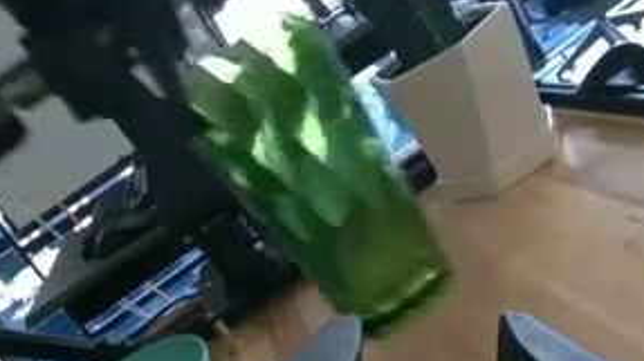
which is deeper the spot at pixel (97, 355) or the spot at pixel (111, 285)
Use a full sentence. From the camera's viewpoint, the farther of the spot at pixel (97, 355) and the spot at pixel (111, 285) is the spot at pixel (111, 285).
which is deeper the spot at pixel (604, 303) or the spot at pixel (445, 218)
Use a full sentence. From the camera's viewpoint, the farther of the spot at pixel (604, 303) and the spot at pixel (445, 218) is the spot at pixel (445, 218).
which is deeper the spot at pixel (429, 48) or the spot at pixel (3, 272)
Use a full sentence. From the camera's viewpoint, the farther of the spot at pixel (429, 48) and the spot at pixel (3, 272) is the spot at pixel (3, 272).
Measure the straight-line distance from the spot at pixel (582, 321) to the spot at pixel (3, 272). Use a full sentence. A straight line from the spot at pixel (582, 321) to the spot at pixel (3, 272) would be 335.8 cm long.
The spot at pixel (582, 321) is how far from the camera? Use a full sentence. The camera depth at the spot at pixel (582, 321) is 41.8 cm.
